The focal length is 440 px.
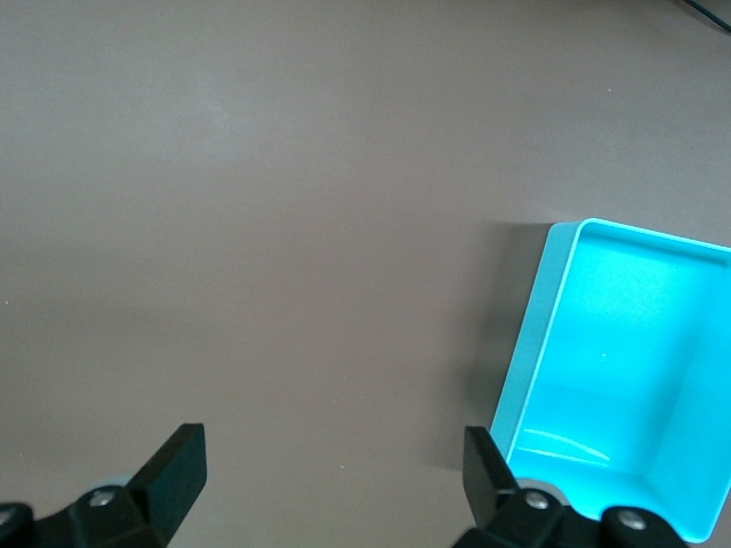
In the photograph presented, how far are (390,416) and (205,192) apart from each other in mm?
373

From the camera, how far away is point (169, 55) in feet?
1.700

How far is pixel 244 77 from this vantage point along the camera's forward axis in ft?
1.703

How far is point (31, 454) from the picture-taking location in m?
0.619

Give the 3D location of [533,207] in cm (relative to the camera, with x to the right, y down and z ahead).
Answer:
(20.0, -8.3, 53.3)

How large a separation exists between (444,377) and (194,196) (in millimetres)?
391

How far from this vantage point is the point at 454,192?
533 millimetres

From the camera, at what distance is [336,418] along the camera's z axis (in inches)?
23.24

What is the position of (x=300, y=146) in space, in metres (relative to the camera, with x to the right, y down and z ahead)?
(-0.081, -0.155, 0.531)

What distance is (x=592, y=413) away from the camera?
57.0 cm

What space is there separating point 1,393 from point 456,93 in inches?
28.33

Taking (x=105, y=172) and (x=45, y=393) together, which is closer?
(x=105, y=172)

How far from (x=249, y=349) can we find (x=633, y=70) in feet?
1.878

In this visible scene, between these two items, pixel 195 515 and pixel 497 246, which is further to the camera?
pixel 195 515

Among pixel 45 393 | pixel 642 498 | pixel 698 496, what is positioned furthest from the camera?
pixel 45 393

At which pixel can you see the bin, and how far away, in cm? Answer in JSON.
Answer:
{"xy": [537, 331], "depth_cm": 47.7}

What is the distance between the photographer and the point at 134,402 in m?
0.598

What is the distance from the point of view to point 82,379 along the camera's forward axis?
59.5 centimetres
